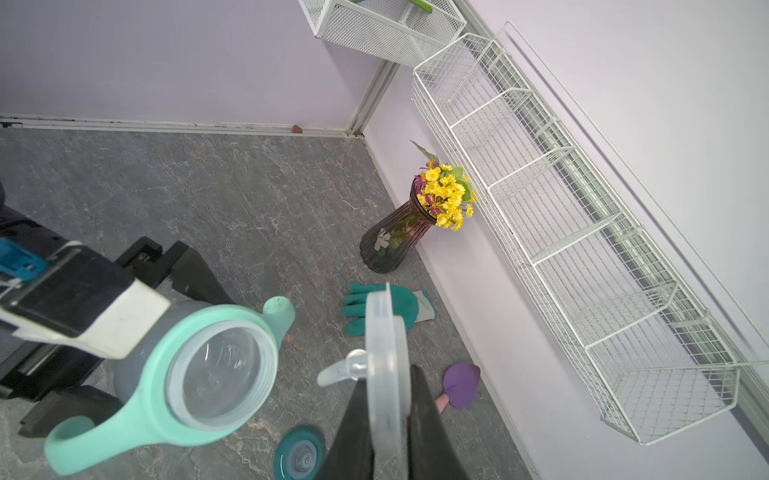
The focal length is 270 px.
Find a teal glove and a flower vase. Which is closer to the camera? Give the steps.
Teal glove: at (407, 305), depth: about 58.2 cm
Flower vase: at (391, 239), depth: about 52.9 cm
Comparison: 52.9 < 58.2
Answer: flower vase
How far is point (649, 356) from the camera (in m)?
0.413
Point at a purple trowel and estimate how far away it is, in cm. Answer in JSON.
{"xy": [463, 375], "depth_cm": 58.1}
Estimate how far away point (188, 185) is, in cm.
47.5
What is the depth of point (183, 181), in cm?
47.4
